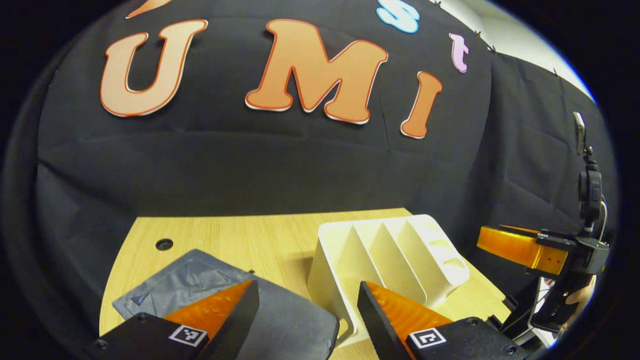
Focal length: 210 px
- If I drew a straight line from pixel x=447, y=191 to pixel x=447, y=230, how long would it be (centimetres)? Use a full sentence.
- The estimated distance from pixel x=447, y=230 to pixel x=447, y=191 is 39.4 cm.
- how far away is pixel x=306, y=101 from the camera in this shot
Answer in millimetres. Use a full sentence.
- The z-distance from the camera to pixel x=306, y=101 is 515 mm.
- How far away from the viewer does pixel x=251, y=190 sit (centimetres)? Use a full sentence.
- In this image, the depth of pixel x=251, y=190 is roughly 61.6 cm.
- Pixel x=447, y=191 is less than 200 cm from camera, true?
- Yes
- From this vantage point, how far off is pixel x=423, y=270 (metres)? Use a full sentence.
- The distance from the camera to pixel x=423, y=270 is 0.403 m.
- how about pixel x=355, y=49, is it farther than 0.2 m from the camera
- Yes
